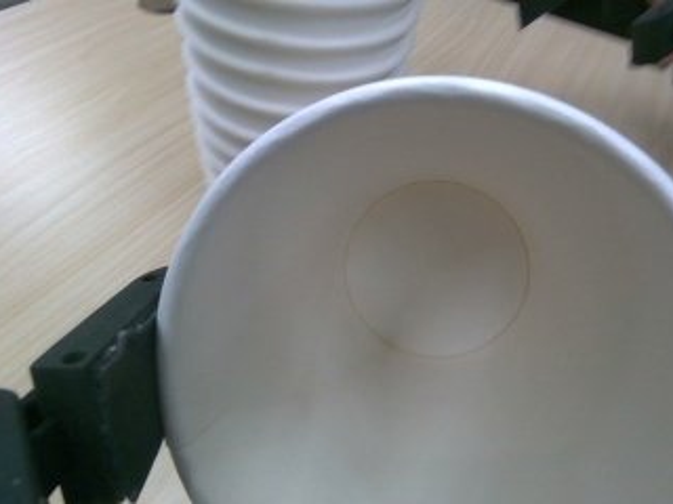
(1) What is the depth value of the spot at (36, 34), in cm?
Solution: 38.8
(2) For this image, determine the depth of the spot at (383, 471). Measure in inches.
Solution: 3.6
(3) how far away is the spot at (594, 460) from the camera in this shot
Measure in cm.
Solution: 7.4
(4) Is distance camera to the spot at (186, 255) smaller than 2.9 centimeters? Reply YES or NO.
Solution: NO
